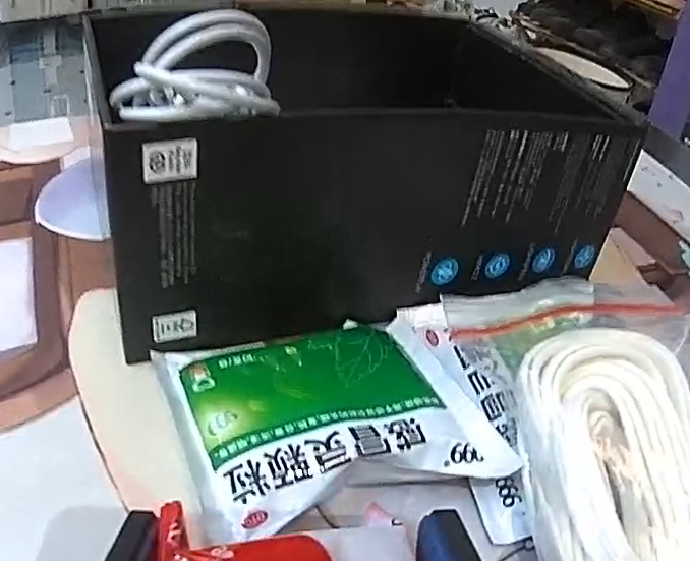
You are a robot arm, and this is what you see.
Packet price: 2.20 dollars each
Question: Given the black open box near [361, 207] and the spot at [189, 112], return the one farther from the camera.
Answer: black open box near [361, 207]

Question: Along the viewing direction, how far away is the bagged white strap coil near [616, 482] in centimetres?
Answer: 13.1

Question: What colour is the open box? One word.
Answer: Black

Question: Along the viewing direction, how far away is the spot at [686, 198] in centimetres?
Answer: 34.9

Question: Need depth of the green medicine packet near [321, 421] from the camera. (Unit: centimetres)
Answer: 15.1

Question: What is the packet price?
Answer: 2.20 dollars each

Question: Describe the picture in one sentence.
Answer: An open black box holding a coiled pale cable sits on a patterned surface behind green and white packets and a bagged white coil.

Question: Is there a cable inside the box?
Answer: Yes, a coiled cable is in the box.

